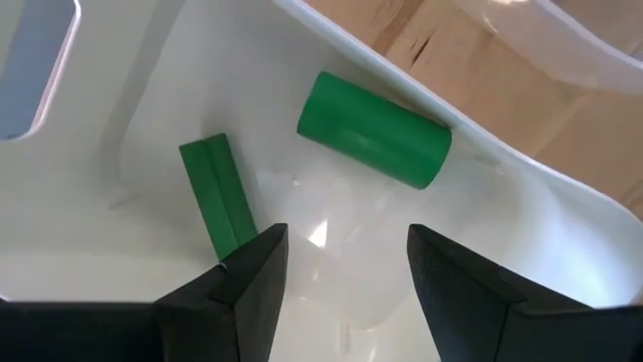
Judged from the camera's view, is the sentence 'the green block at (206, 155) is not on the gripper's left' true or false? false
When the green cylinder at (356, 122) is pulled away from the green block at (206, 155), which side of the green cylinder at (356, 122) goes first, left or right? right
